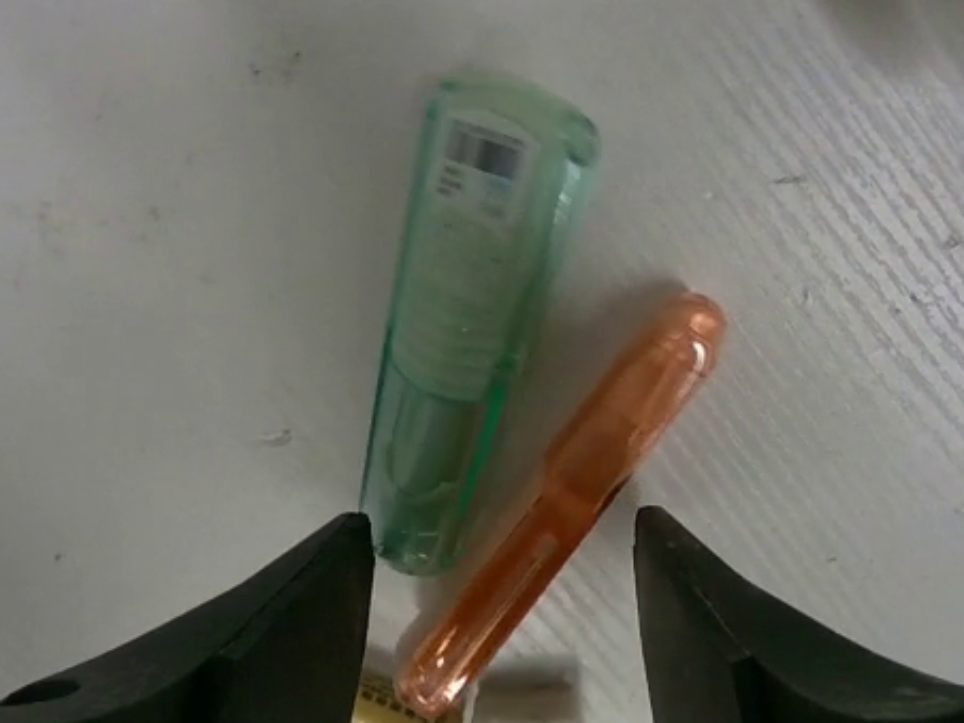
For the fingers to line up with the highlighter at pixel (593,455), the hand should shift 0.6 inches right.
